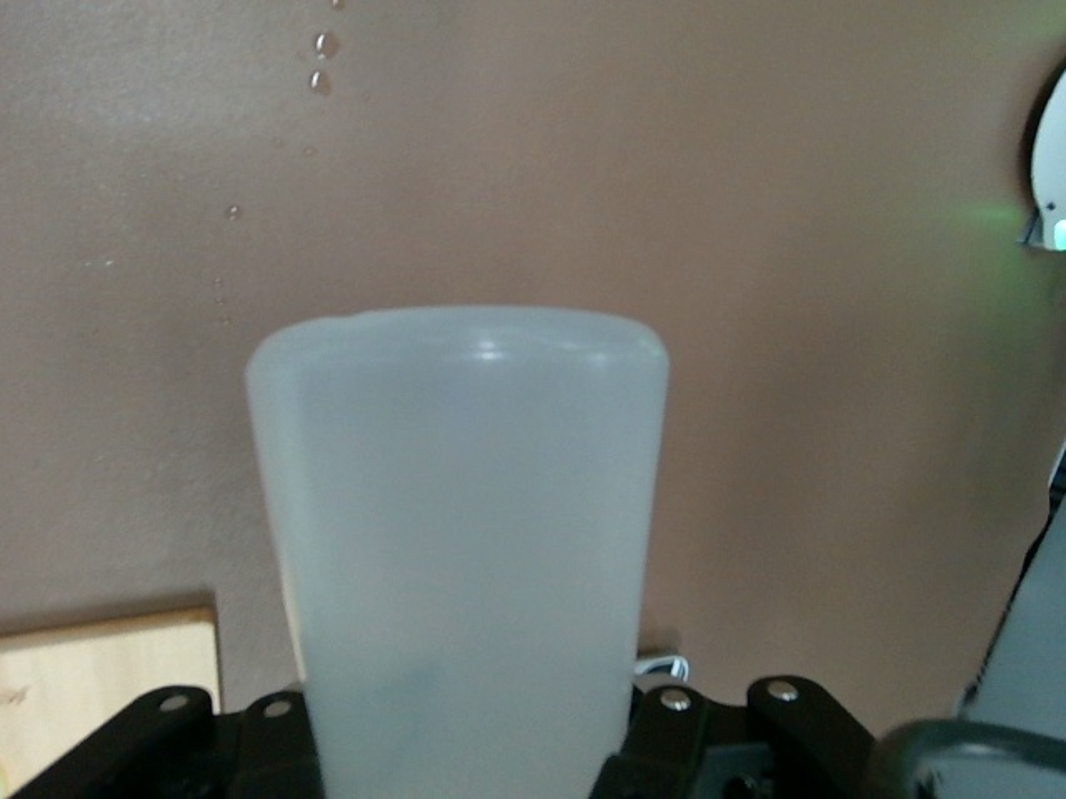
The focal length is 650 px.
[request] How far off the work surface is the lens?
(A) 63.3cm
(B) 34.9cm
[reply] (B) 34.9cm
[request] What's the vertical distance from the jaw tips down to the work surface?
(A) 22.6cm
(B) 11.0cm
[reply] (A) 22.6cm
